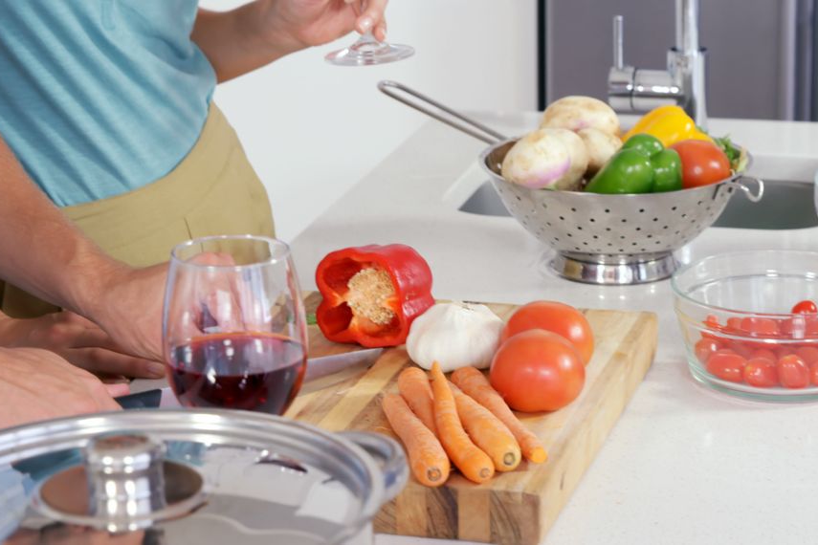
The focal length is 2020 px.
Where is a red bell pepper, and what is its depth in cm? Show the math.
Pixel: (372, 294)
Edges: (318, 314), (431, 272)
Span in pixels = √((431 − 318)² + (314 − 272)²) = 121 px
True span ≈ 10.3 cm
Depth = focal length × true span ÷ span in pixels = 2020 × 10.3 ÷ 121 = 172.0 cm
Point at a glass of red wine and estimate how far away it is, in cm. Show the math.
Pixel: (233, 324)
Edges: (223, 237), (244, 409)
Span in pixels = √((244 − 223)² + (409 − 237)²) = 173 px
True span ≈ 10.6 cm
Depth = focal length × true span ÷ span in pixels = 2020 × 10.6 ÷ 173 = 123.8 cm
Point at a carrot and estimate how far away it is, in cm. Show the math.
Pixel: (456, 432)
Edges: (431, 363), (479, 482)
Span in pixels = √((479 − 431)² + (482 − 363)²) = 128 px
True span ≈ 9.1 cm
Depth = focal length × true span ÷ span in pixels = 2020 × 9.1 ÷ 128 = 143.6 cm
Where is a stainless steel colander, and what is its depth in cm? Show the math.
Pixel: (598, 218)
Edges: (378, 85), (685, 243)
Span in pixels = √((685 − 378)² + (243 − 85)²) = 345 px
True span ≈ 31.6 cm
Depth = focal length × true span ÷ span in pixels = 2020 × 31.6 ÷ 345 = 185.0 cm
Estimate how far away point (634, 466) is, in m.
1.505
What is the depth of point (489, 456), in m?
1.430
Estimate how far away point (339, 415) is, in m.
1.548
